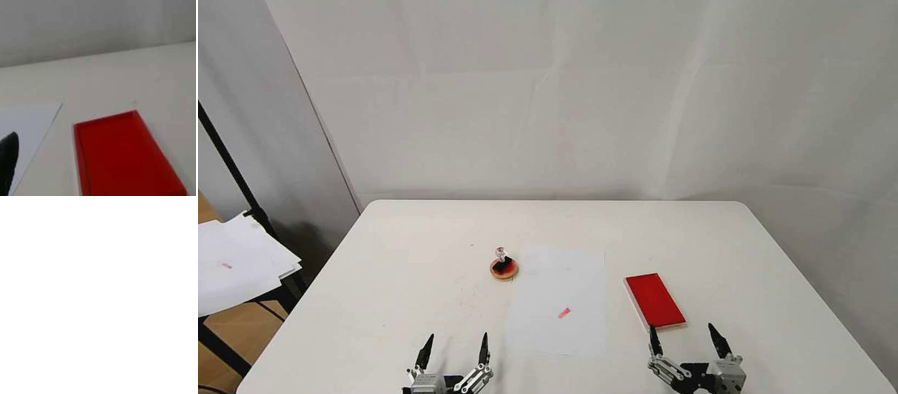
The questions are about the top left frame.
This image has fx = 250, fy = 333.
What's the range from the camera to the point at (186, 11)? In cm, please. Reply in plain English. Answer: The estimated depth of the point at (186, 11) from the camera is 54.5 cm.
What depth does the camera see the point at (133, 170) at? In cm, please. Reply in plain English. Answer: The camera is separated from the point at (133, 170) by 22.9 cm.
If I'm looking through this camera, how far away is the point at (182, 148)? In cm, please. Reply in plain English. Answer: Seen from the camera, the point at (182, 148) lies at a depth of 26.3 cm.
